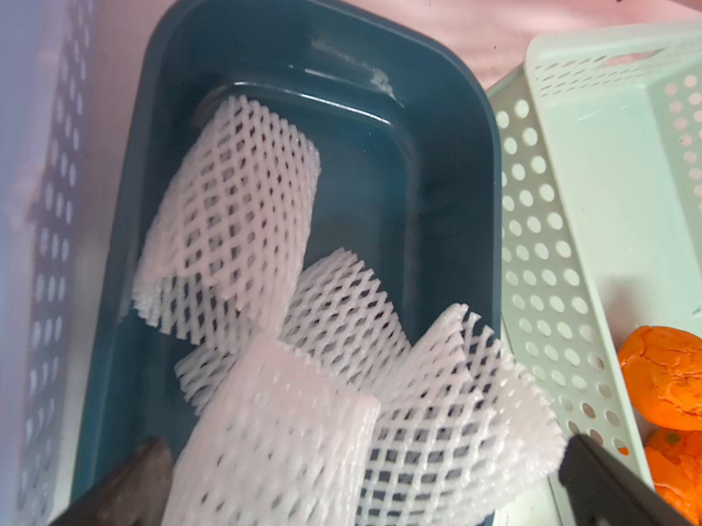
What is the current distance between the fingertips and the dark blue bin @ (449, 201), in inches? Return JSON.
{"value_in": 6.2}
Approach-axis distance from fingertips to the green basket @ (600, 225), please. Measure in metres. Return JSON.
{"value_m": 0.232}
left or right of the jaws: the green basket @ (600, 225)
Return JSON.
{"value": "right"}
